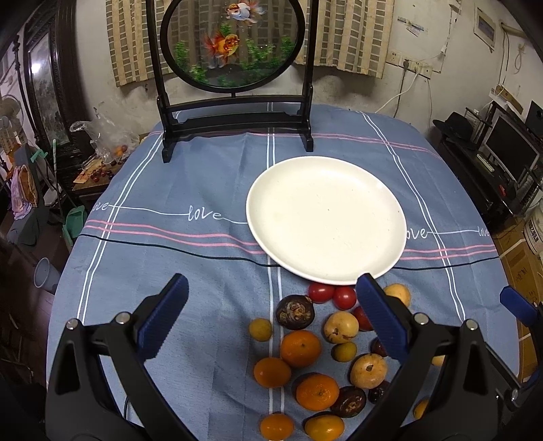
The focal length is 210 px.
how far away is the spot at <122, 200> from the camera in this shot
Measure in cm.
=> 33.3 centimetres.
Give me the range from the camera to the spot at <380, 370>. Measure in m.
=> I'd say 0.159 metres.
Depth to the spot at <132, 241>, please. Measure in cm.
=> It's 28.4 centimetres away.
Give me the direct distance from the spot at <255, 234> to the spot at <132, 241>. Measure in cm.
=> 20.8 centimetres or so.
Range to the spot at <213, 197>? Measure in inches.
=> I'd say 13.8 inches.
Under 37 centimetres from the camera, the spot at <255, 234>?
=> Yes.
